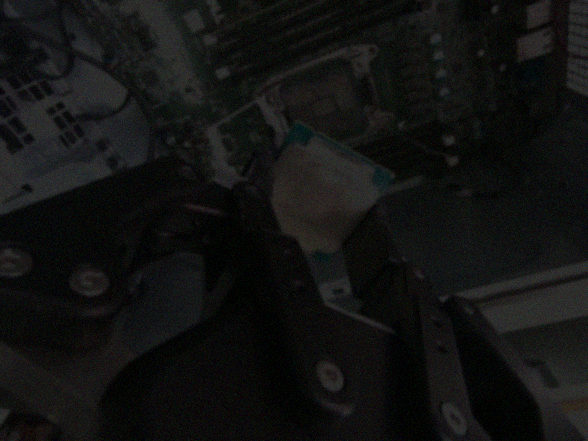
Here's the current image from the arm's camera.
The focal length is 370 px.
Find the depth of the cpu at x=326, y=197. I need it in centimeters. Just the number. 13.8
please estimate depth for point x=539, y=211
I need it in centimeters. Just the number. 25.0
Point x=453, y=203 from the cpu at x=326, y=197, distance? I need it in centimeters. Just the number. 19.7
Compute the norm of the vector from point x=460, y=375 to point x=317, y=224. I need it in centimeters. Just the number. 7.6
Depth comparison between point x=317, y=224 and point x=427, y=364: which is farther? point x=317, y=224
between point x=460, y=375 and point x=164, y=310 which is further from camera point x=164, y=310
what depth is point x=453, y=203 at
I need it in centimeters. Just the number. 29.5
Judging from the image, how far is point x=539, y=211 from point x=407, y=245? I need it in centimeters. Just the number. 9.2
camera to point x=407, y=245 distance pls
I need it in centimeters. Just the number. 27.5
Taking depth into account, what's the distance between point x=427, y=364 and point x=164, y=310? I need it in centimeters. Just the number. 28.3
